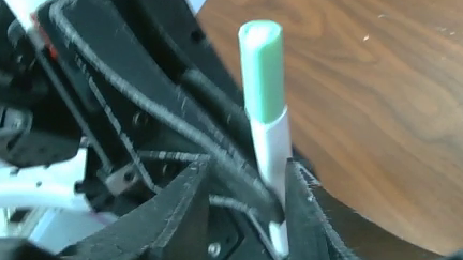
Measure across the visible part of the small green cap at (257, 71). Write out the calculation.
Real span ≈ 1.2 cm
Opposite edges: (243, 73), (283, 70)
Span in pixels = √((283 − 243)² + (73 − 70)²) = 40 px
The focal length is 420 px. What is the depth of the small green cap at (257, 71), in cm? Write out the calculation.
Distance from the camera = focal length × real span / span in pixels = 420 × 1.2 / 40 = 12.6 cm
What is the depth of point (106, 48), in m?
0.169
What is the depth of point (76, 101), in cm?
19.4
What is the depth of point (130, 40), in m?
0.173
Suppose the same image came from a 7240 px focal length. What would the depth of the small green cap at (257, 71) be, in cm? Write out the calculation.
Distance from the camera = focal length × real span / span in pixels = 7240 × 1.2 / 40 = 217.2 cm
